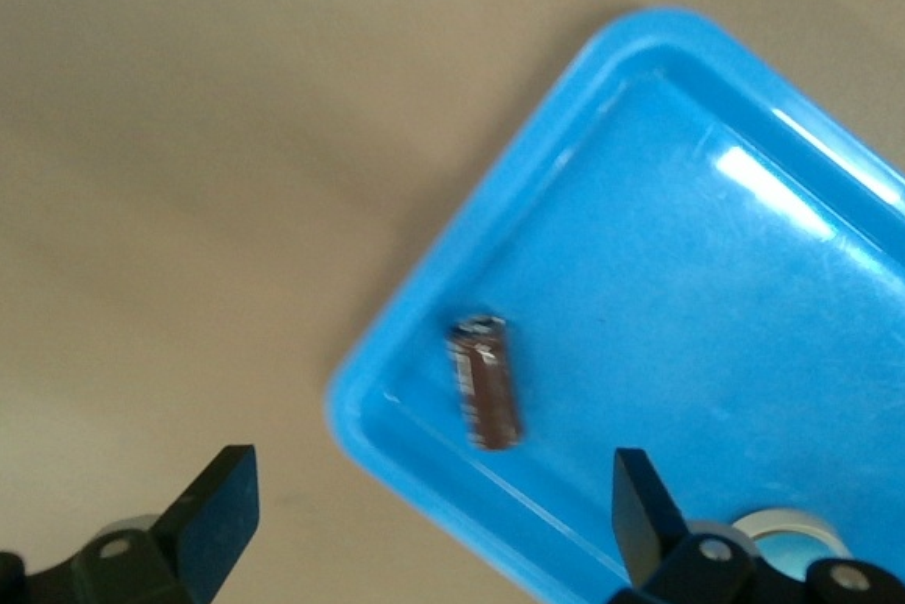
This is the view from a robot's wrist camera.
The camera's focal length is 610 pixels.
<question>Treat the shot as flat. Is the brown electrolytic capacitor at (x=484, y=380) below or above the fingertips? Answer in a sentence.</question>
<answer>The brown electrolytic capacitor at (x=484, y=380) appears above the fingertips in the shot.</answer>
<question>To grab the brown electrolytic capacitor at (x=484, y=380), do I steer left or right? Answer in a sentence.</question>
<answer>Relative to my fingers, the brown electrolytic capacitor at (x=484, y=380) is on my right.</answer>
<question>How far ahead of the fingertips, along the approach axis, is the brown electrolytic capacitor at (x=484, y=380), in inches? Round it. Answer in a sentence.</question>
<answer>Depth-wise, along the approach, the brown electrolytic capacitor at (x=484, y=380) lies in front of the fingers by 5 inches.</answer>
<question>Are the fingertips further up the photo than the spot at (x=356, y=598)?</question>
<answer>Yes.</answer>
